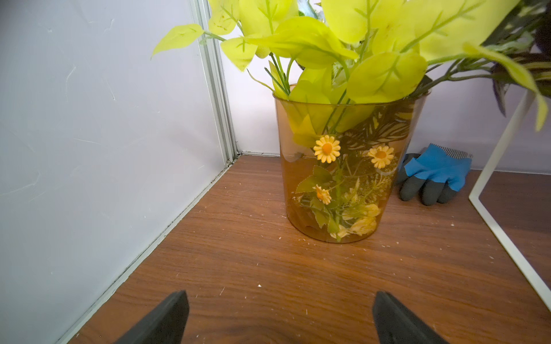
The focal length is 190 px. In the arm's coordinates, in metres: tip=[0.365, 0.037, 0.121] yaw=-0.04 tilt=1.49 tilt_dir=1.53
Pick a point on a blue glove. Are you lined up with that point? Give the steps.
Blue glove: pixel (432, 172)
Where the gripper would land, going straight down: below the image
Gap right in the image: about 0.271 m
Gap up in the image: about 0.242 m
Image right, in the arm's axes = (cos(yaw), sin(yaw)) = (cos(-0.04), sin(-0.04)) = (0.999, -0.040)
Image up, in the arm's axes = (-sin(yaw), cos(yaw)) = (0.040, 0.999)
Move = gap right * image right + gap up * image up = 0.271 * (0.999, -0.040) + 0.242 * (0.040, 0.999) = (0.280, 0.231) m
New position = tip + move = (0.365, 0.037) + (0.280, 0.231) = (0.645, 0.268) m
Distance to move = sqrt(0.280^2 + 0.231^2) = 0.363 m
Lined up (within 0.02 m)? 0.363 >= 0.02, so no
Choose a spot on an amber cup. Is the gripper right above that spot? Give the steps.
Amber cup: pixel (343, 178)
Where the gripper would land, going straight down: below the image
Gap right in the image: about 0.073 m
Gap up in the image: about 0.125 m
Image right, in the arm's axes = (cos(yaw), sin(yaw)) = (cos(-0.04), sin(-0.04)) = (0.999, -0.040)
Image up, in the arm's axes = (-sin(yaw), cos(yaw)) = (0.040, 0.999)
Move = gap right * image right + gap up * image up = 0.073 * (0.999, -0.040) + 0.125 * (0.040, 0.999) = (0.078, 0.122) m
New position = tip + move = (0.365, 0.037) + (0.078, 0.122) = (0.443, 0.159) m
Distance to move = sqrt(0.078^2 + 0.122^2) = 0.145 m
Lined up (within 0.02 m)? 0.145 >= 0.02, so no
